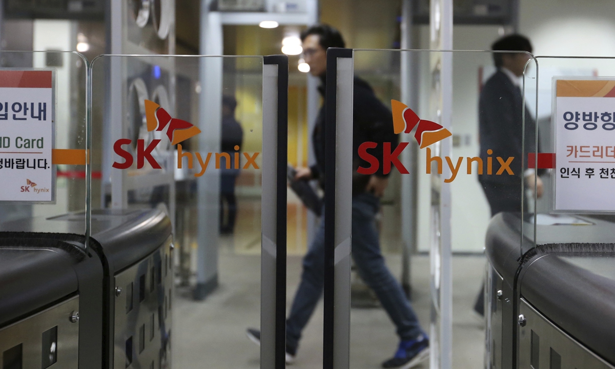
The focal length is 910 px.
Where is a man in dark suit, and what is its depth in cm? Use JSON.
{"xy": [506, 132], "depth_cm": 456.7}
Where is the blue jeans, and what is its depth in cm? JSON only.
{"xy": [366, 271], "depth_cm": 505.5}
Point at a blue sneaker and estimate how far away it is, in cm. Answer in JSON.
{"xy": [257, 341], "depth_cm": 476.3}
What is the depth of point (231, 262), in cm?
483.2
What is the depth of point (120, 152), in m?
4.63
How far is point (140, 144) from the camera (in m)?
4.63
